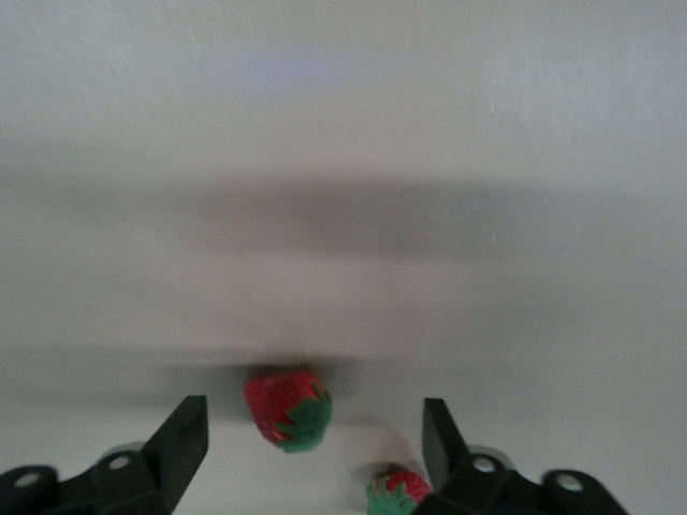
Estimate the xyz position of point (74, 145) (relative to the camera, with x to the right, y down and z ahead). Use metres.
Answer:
(-0.096, -0.040, 0.146)

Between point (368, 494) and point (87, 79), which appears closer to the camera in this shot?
point (87, 79)

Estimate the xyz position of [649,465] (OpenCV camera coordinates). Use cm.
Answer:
(17.1, 11.6, 23.2)

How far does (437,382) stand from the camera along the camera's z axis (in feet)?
0.645

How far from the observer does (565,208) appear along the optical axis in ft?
0.581

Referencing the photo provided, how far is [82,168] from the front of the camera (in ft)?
0.488

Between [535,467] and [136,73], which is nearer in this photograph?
[136,73]

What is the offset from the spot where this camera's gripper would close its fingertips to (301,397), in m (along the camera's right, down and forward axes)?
(-0.008, -0.004, 0.005)

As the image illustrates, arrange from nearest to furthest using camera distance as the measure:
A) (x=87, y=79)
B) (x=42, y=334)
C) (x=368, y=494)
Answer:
(x=87, y=79)
(x=42, y=334)
(x=368, y=494)

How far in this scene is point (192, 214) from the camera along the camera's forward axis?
159 mm

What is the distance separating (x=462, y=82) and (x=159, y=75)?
0.109 meters

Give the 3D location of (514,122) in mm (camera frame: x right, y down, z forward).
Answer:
(66, -54, 163)

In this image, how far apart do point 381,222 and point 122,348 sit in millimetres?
119

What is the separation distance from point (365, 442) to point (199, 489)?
0.273 ft

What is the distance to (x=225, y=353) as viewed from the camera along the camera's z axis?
17.8 centimetres

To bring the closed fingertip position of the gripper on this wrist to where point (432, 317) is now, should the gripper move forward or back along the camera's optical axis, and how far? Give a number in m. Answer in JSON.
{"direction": "forward", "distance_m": 0.022}

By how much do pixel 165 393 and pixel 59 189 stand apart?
93mm

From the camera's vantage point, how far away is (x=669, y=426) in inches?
8.85

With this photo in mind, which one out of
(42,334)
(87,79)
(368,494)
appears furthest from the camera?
(368,494)

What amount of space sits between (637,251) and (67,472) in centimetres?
27.8

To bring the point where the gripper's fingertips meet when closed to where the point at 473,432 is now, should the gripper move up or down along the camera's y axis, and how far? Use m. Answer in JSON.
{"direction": "down", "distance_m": 0.028}

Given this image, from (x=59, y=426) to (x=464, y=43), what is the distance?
0.750 feet

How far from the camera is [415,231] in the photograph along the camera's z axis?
0.172m

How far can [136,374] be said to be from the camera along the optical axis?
176 mm

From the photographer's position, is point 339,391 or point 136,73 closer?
point 136,73

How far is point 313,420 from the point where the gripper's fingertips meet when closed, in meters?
0.009

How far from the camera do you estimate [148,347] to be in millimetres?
173
